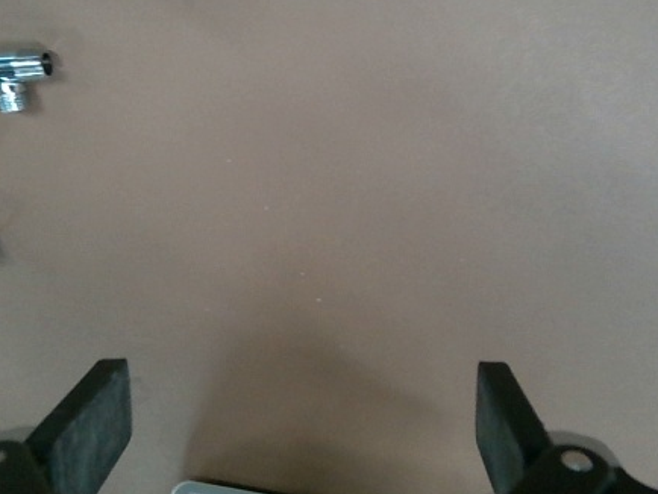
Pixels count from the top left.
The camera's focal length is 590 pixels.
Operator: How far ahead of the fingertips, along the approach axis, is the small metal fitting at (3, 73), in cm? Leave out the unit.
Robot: 19.8
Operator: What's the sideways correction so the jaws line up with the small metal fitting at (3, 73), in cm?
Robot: left 19.3
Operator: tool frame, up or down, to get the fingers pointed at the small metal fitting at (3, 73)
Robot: up
